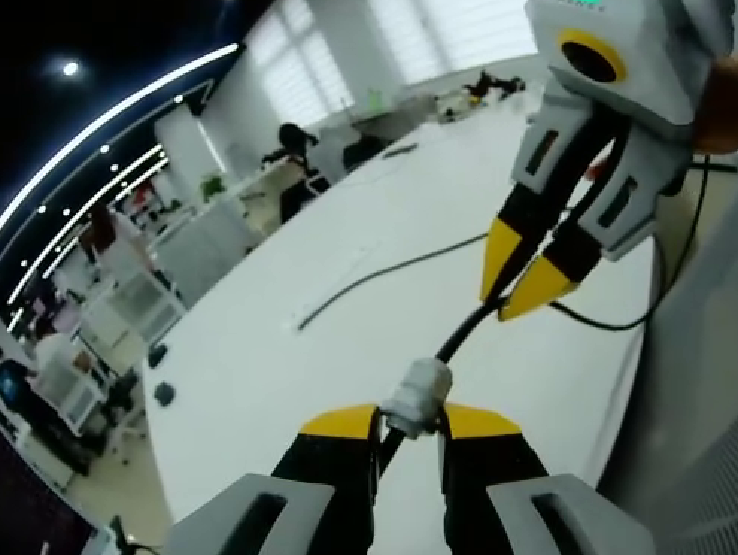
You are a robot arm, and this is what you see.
the spot at (x=304, y=112) range from camera = 3.20 meters.
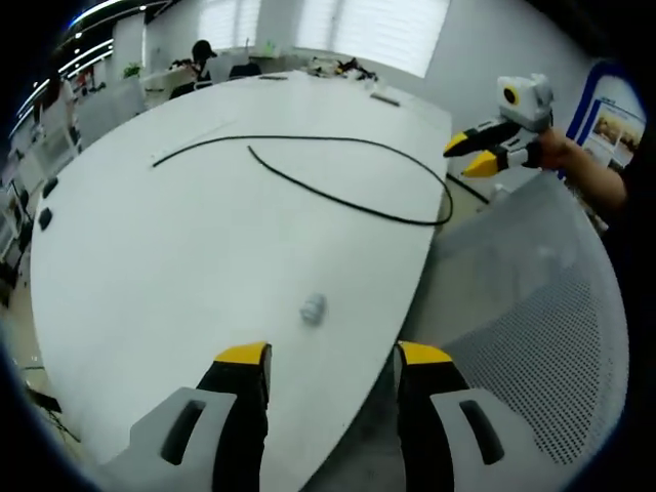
the spot at (x=246, y=261) range from camera = 0.25 meters.
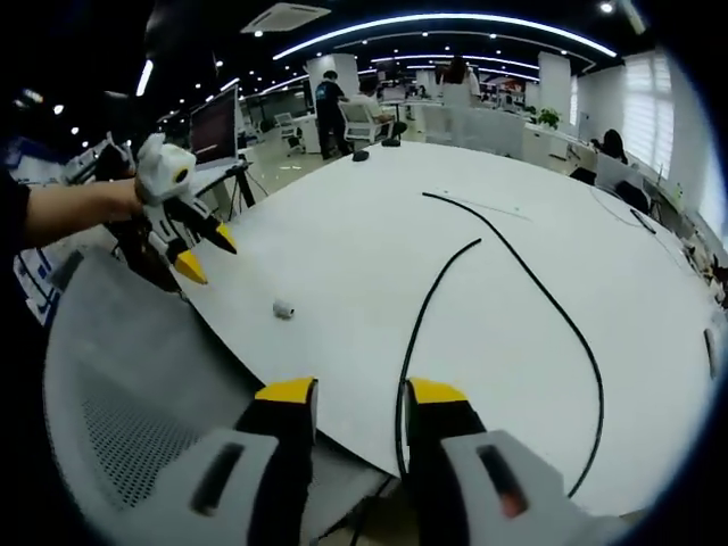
the spot at (x=266, y=240) range from camera = 0.50 meters.
